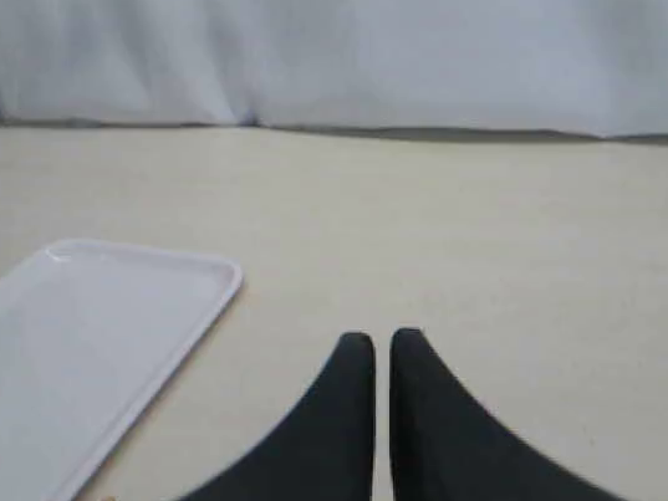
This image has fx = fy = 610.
**Question:** What depth does the camera see the surface at (556,289) at? A rough figure will do. Use a full sentence.
**Answer:** From the lens, the surface at (556,289) is about 45 centimetres away.

**Question:** What is the direct line distance between the surface at (183,317) and the surface at (437,306)? A rough figure will do. Use a full sentence.
**Answer:** Going straight from the surface at (183,317) to the surface at (437,306) covers 19 centimetres.

**Question:** From the camera's viewpoint, is the surface at (6,15) closer in than the tray seen at (74,331)? Return a boolean.
**Answer:** False

